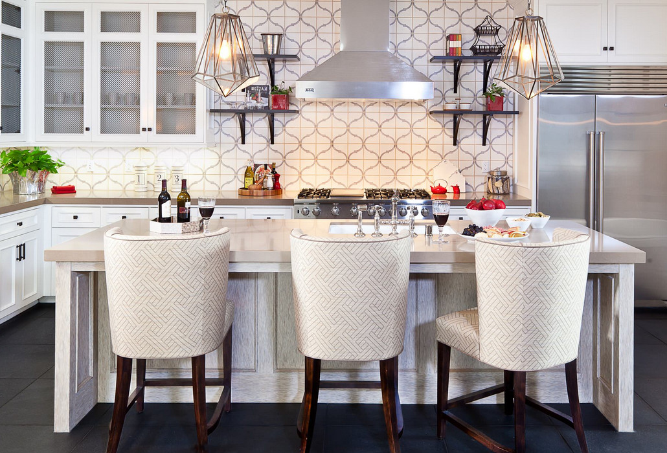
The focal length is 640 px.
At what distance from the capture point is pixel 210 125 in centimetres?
534

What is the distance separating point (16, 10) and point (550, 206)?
14.1ft

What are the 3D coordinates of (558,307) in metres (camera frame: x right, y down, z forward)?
(0.83, 0.30, 2.37)

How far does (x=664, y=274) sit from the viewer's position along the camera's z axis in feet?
16.1

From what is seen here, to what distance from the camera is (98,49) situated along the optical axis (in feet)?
16.6

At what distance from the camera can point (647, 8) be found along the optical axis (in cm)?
481

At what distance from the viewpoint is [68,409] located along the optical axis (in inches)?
110

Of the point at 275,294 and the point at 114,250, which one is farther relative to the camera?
the point at 275,294

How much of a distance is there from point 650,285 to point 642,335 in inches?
30.5

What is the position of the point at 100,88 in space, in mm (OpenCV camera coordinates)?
(-1828, -1083, 5067)

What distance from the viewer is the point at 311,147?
215 inches

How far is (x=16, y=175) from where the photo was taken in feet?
16.2

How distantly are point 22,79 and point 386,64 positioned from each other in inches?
110

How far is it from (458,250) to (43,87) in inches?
152

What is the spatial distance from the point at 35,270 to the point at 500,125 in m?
3.86

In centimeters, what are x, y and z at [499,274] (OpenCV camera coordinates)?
(61, 18, 236)

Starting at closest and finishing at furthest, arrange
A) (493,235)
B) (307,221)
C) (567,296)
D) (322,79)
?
(567,296) → (493,235) → (307,221) → (322,79)

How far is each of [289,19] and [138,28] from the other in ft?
3.93

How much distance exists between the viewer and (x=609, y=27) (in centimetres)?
482

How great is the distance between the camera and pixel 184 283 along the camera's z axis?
242 cm

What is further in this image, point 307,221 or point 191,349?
point 307,221

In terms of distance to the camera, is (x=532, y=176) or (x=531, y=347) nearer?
(x=531, y=347)

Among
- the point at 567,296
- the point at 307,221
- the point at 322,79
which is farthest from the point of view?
the point at 322,79
